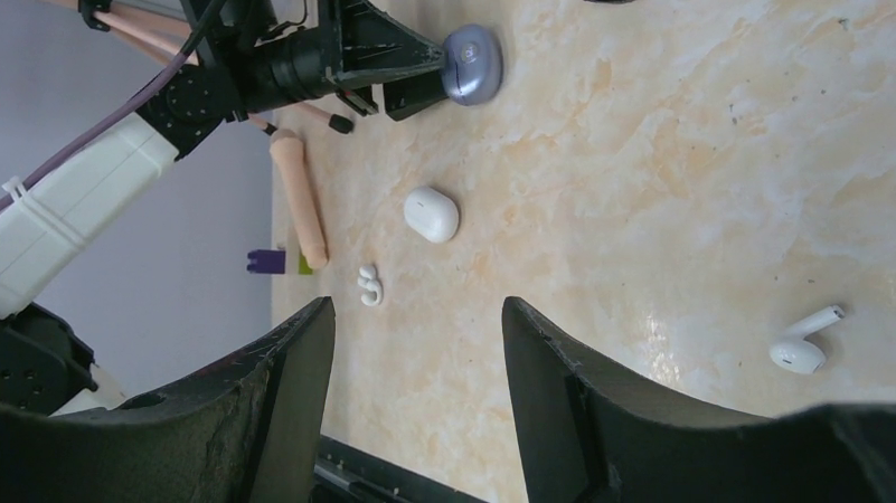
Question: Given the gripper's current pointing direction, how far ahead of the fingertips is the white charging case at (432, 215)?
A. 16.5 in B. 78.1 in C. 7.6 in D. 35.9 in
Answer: C

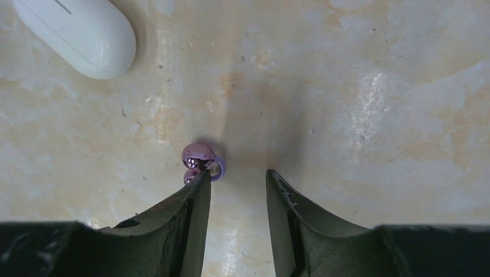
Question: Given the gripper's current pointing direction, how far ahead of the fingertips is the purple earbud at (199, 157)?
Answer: 0.3 in

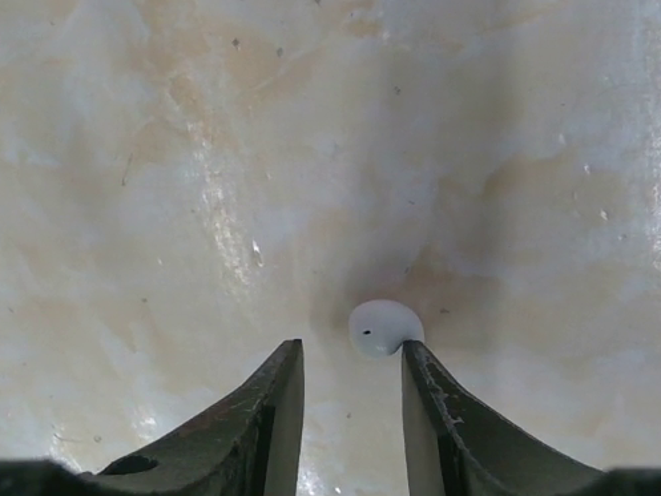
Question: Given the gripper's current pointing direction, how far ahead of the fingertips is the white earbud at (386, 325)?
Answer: 0.3 in

